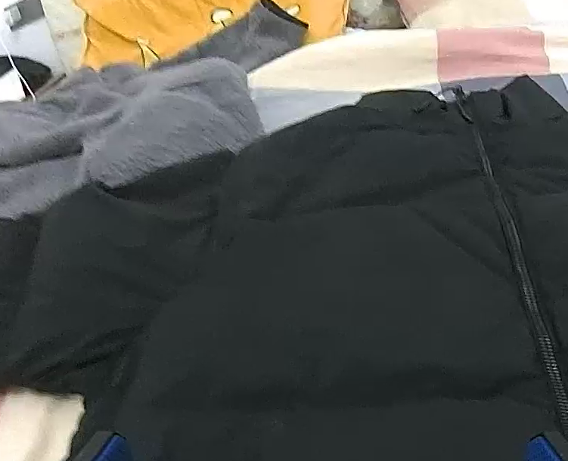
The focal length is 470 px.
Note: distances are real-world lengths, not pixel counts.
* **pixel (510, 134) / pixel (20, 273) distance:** 42 centimeters
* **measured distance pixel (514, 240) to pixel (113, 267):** 27 centimeters
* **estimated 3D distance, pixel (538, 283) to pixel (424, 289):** 7 centimeters
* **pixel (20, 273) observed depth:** 33 centimeters
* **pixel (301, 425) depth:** 20 centimeters
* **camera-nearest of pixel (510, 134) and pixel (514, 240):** Pixel (514, 240)
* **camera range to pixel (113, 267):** 31 centimeters
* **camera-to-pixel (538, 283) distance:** 23 centimeters
